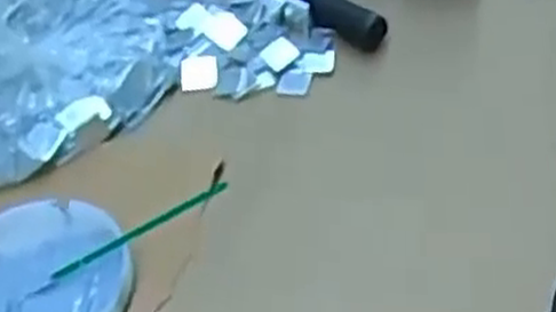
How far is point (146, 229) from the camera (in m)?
0.483
